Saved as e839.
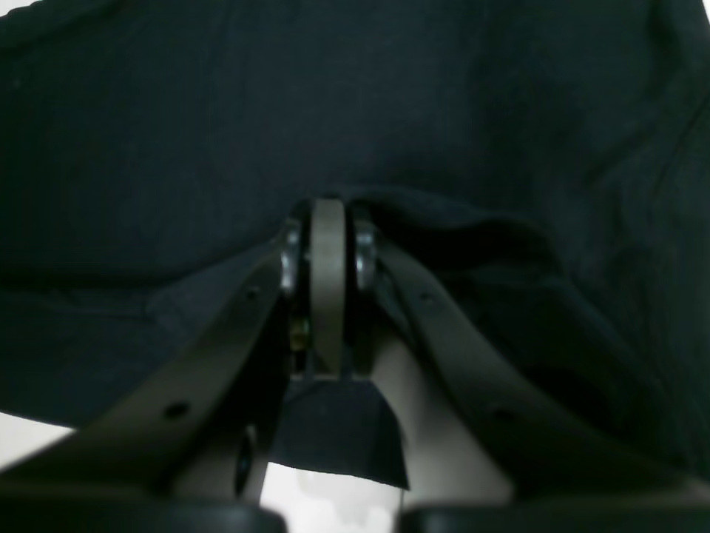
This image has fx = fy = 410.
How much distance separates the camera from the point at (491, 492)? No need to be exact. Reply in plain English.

It's 0.05 meters away.

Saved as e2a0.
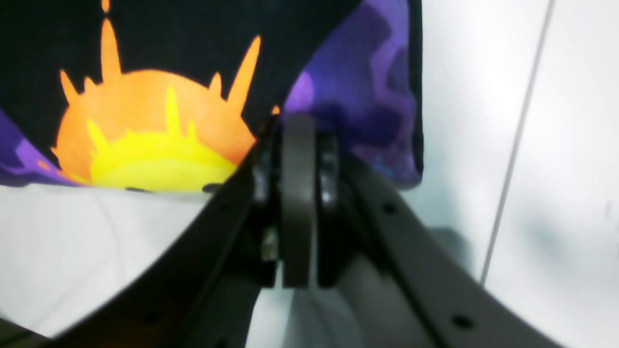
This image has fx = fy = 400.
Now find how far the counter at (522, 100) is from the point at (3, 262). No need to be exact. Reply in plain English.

Close to 0.27 meters.

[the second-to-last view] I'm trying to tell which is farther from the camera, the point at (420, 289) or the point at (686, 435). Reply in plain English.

The point at (686, 435), it's more distant.

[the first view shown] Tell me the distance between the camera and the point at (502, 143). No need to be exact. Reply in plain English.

It's 0.18 meters away.

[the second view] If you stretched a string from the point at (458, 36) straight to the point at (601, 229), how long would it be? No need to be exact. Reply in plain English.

Around 0.08 meters, point to point.

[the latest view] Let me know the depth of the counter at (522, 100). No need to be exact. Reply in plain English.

Roughly 0.13 meters.

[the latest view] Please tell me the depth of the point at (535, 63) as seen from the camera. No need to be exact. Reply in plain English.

0.13 meters or so.

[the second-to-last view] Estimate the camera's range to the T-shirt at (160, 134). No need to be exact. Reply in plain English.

Maybe 0.27 meters.

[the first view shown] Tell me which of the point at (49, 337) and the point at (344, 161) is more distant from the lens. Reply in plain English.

The point at (49, 337) sits farther back.

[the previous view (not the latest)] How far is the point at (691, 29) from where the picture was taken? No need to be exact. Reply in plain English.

About 0.17 meters.

